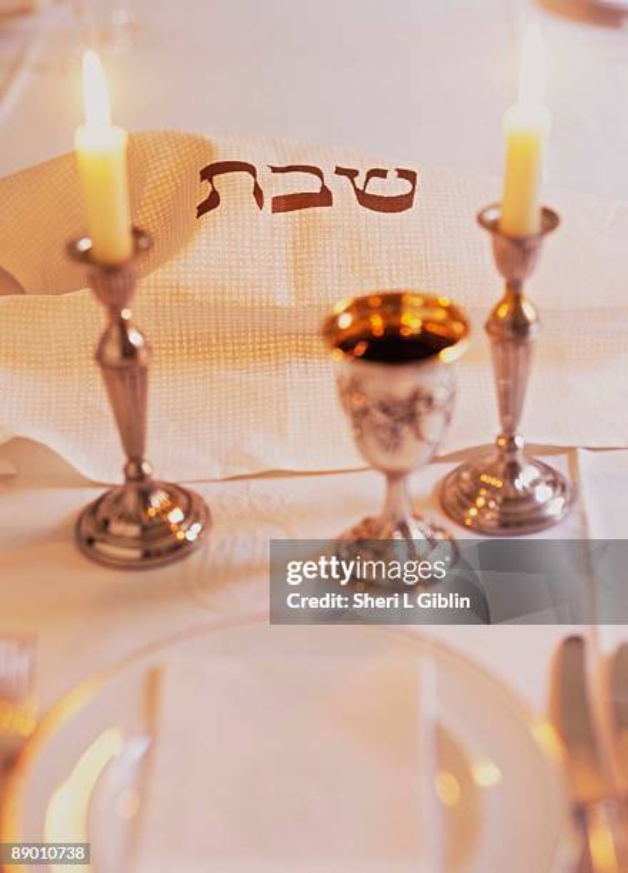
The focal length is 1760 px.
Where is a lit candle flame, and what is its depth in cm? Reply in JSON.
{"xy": [533, 67], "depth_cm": 92.3}
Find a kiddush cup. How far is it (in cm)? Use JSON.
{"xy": [397, 400], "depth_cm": 89.3}
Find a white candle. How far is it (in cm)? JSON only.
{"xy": [103, 170], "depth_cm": 93.4}
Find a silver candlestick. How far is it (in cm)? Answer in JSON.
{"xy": [140, 498], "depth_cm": 103.7}
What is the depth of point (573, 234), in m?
1.245
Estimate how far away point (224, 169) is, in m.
1.248
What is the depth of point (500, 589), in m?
0.974
